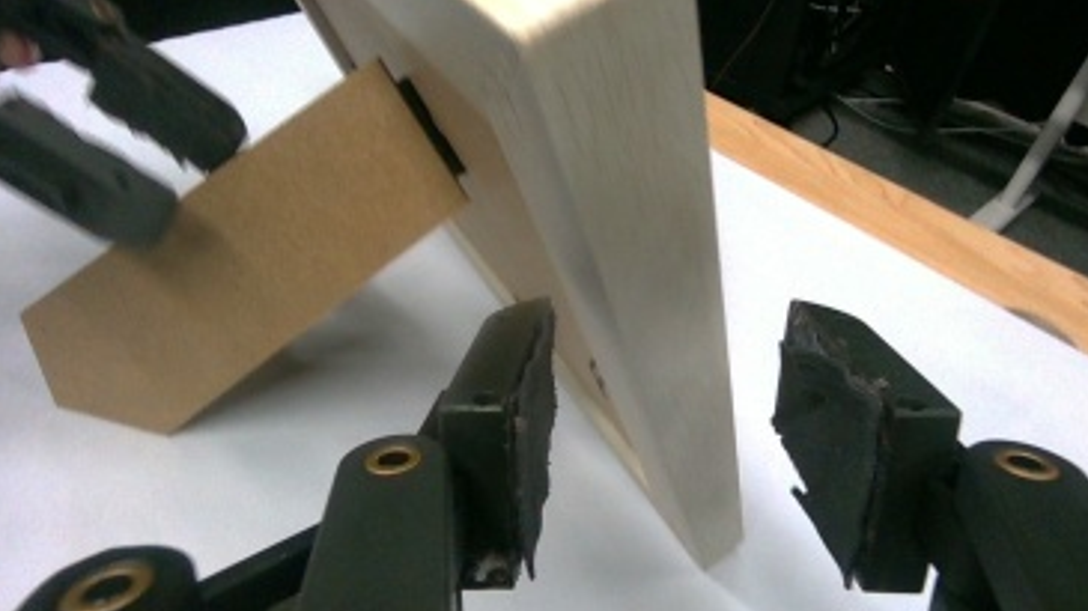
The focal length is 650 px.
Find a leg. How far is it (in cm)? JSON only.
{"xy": [257, 251], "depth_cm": 19.6}
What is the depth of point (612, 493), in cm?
23.6
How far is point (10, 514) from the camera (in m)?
0.211
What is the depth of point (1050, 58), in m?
1.517
